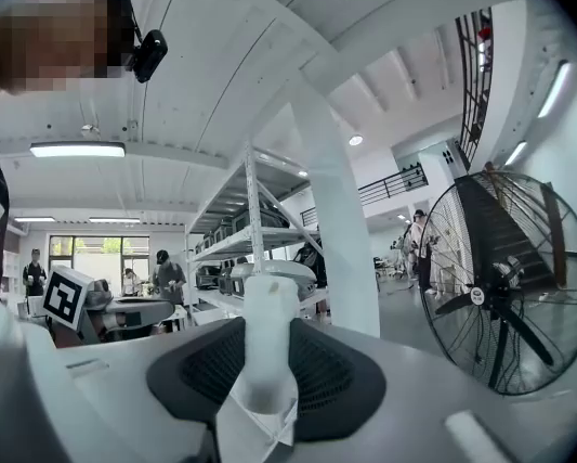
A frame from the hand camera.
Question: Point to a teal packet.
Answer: I can't spot any teal packet.

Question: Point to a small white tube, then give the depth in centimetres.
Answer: (269, 342), 9.4 cm

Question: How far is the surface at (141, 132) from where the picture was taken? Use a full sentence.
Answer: The z-distance from the camera to the surface at (141, 132) is 127.5 cm.

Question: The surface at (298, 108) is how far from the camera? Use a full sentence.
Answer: From the lens, the surface at (298, 108) is about 113.4 cm away.

